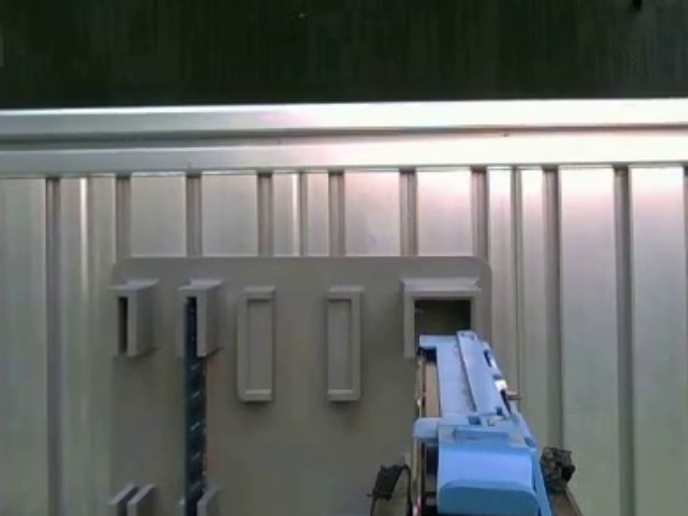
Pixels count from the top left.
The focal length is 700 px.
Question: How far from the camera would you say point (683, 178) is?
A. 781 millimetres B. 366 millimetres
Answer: B.

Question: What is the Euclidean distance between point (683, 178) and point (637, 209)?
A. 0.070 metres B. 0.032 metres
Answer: B.

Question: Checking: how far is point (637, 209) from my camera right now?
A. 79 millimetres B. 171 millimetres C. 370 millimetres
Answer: C.

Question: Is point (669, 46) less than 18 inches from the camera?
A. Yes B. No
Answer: B.

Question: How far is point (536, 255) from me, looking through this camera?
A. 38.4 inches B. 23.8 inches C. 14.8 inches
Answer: C.

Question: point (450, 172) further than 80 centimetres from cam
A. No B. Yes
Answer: A.

